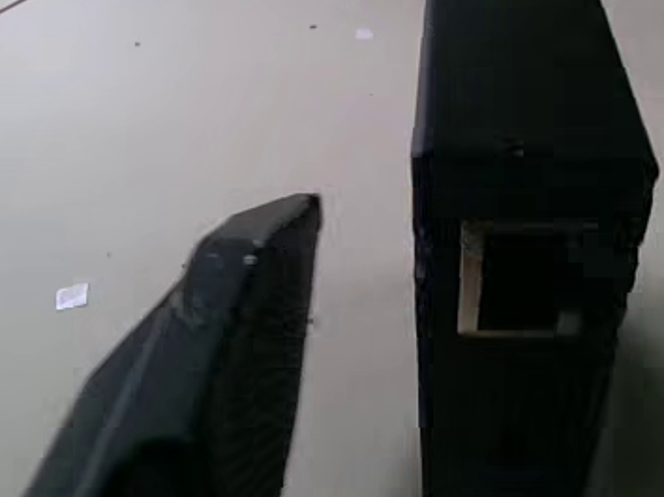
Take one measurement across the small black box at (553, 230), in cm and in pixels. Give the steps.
Real span ~ 2.4 cm
Edge pixels: (413, 230), (646, 230)
Span in pixels = 646 - 413 = 233 px
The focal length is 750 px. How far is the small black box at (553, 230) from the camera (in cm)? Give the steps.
Depth = focal length * real span / span in pixels = 750 * 2.4 / 233 = 7.7 cm
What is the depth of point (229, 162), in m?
0.15
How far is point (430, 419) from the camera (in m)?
0.09
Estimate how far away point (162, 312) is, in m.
0.07
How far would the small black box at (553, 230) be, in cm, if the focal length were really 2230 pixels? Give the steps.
Depth = focal length * real span / span in pixels = 2230 * 2.4 / 233 = 23.0 cm
